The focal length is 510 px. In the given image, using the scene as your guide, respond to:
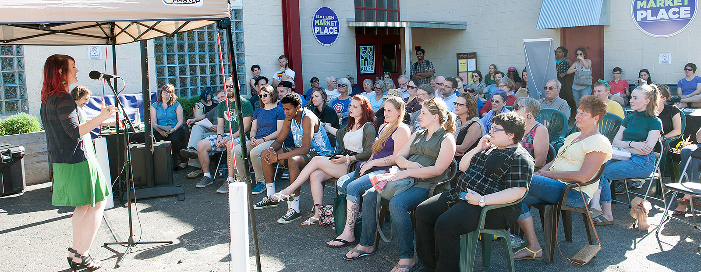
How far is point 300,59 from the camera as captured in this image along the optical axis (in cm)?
1106

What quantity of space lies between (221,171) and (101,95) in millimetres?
3469

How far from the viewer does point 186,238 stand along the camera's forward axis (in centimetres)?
448

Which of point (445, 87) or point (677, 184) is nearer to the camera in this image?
point (677, 184)

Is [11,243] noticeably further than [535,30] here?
No

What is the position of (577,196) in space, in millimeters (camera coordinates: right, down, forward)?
(1652, 442, 3738)

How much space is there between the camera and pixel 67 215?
5.27 meters

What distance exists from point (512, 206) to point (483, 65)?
1042 cm

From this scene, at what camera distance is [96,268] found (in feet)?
12.5

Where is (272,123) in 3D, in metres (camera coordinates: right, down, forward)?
(-0.94, -0.16, 6.20)

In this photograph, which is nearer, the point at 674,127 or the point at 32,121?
the point at 674,127

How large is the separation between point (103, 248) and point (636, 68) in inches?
417

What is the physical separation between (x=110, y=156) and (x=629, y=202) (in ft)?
19.0

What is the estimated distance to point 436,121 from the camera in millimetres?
4000

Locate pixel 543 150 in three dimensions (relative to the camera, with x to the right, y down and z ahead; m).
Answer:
(1.63, 0.12, 4.34)

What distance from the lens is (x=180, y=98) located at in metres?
9.56

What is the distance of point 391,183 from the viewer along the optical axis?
3875 mm

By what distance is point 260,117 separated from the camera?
6.29 metres

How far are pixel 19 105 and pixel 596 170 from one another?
27.0 ft

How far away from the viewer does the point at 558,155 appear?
4129 millimetres

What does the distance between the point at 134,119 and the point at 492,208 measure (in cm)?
653

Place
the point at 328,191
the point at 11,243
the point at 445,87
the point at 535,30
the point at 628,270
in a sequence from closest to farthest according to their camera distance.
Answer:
the point at 628,270, the point at 11,243, the point at 328,191, the point at 445,87, the point at 535,30

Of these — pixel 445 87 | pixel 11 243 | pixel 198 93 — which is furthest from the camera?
pixel 198 93
